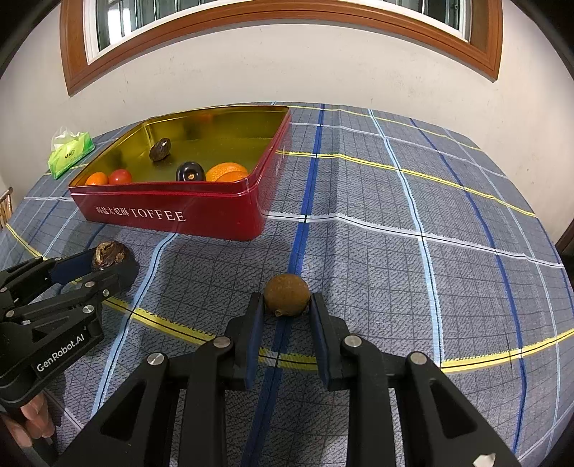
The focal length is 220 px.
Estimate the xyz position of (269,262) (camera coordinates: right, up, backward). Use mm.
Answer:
(-11, -13, -148)

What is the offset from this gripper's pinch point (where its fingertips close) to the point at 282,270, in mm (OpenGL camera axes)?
(-3, 19, -14)

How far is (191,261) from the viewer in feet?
0.486

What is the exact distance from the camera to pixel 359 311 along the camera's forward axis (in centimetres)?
12.3

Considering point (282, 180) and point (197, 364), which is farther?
point (282, 180)

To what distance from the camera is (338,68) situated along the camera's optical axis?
423 mm

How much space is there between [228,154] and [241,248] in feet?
0.486

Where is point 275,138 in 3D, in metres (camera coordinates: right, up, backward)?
(-0.008, 0.084, -0.162)

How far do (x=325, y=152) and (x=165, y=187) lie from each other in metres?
0.192

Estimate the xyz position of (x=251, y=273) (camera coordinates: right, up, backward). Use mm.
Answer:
(-22, -20, -142)

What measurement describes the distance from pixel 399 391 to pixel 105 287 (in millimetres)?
163

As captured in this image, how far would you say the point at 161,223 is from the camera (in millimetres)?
160

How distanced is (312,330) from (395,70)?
64.0 centimetres

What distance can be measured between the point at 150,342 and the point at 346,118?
0.423 meters

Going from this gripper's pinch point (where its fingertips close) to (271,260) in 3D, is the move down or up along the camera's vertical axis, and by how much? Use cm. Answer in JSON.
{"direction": "up", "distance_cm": 2.5}

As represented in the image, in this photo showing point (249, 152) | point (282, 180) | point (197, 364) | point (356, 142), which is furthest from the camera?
point (356, 142)

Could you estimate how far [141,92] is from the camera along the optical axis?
469 millimetres

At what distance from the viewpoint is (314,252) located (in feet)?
0.498

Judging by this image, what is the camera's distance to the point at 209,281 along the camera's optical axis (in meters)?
0.138

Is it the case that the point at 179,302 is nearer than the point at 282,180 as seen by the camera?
Yes

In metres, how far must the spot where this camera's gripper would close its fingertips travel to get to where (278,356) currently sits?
0.032

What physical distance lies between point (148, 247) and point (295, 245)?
120mm

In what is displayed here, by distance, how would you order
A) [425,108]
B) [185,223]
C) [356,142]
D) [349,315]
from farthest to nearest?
[425,108]
[356,142]
[185,223]
[349,315]

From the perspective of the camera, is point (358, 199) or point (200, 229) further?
point (358, 199)

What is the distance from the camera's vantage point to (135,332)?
11.1cm

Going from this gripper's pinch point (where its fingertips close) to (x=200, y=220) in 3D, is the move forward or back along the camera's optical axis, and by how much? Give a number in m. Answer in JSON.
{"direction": "forward", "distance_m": 0.020}

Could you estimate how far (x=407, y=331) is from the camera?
11.4cm
